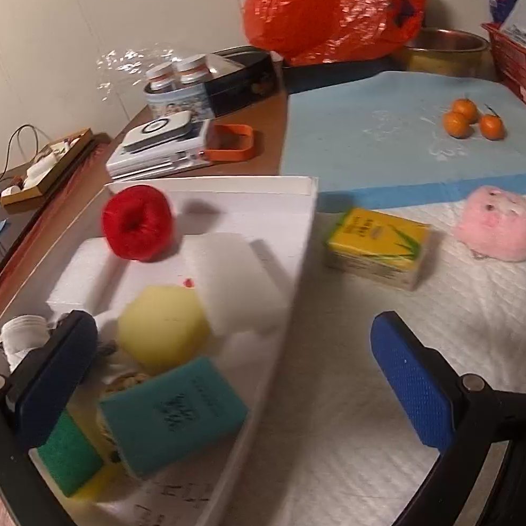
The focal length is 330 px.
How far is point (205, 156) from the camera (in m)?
0.401
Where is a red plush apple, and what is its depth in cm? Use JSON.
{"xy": [137, 221], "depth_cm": 29.1}
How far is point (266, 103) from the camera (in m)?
0.528
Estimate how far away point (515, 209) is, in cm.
17.5
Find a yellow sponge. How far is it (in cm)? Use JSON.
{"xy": [164, 329], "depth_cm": 20.8}
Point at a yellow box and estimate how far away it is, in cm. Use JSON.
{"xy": [377, 247], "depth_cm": 21.1}
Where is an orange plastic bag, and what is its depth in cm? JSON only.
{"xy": [330, 4], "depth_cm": 41.9}
